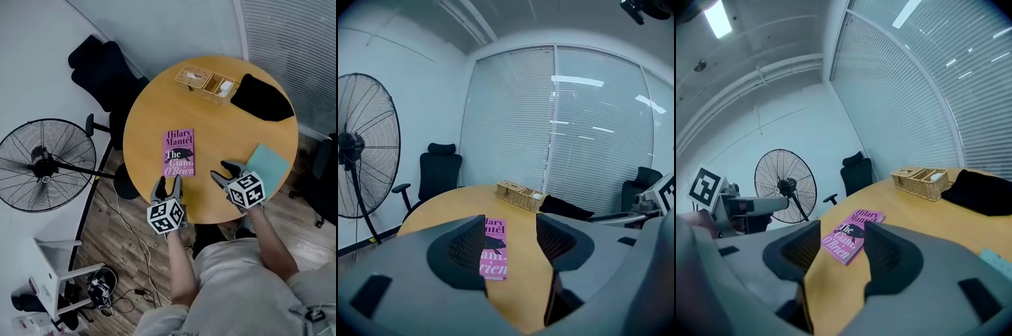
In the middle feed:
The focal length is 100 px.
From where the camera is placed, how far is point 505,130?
0.928 m

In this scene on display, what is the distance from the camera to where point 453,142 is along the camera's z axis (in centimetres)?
116.2

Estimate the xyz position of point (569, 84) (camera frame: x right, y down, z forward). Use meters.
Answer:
(0.571, -0.761, 0.633)

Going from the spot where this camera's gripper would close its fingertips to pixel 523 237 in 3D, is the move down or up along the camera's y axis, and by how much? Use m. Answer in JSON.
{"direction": "down", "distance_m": 0.221}

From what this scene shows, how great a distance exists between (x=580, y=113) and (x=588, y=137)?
218 mm

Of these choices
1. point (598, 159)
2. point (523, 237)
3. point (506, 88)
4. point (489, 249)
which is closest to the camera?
point (489, 249)

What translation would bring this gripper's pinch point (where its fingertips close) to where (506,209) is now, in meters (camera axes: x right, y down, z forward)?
(-0.011, 0.177, 0.420)

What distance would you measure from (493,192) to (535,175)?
40.0 cm

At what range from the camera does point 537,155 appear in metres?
0.842

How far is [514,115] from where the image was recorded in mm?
874

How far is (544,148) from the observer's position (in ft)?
2.656

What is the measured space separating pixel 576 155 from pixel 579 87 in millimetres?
628

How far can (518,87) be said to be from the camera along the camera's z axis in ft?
2.696

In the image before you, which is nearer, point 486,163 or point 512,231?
point 512,231

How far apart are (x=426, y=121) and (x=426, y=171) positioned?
562 millimetres

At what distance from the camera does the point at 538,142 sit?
82.5 centimetres

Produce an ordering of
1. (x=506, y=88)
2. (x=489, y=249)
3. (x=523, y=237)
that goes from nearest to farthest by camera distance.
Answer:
1. (x=489, y=249)
2. (x=523, y=237)
3. (x=506, y=88)

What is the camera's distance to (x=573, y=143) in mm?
708

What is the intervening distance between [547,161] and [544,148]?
112 mm

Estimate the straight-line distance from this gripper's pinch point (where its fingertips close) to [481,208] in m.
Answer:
0.451

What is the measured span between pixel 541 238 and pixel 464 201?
1.841 ft

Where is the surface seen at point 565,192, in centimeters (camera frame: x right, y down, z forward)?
(51.9, 21.2, 77.6)

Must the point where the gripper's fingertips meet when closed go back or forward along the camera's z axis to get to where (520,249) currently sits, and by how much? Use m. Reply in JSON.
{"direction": "forward", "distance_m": 0.171}

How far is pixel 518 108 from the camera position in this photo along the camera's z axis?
853 millimetres

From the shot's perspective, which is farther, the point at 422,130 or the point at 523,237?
the point at 422,130

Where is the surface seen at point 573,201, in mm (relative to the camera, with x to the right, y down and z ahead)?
(595, 297, 752)

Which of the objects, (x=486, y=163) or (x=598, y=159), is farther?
(x=486, y=163)
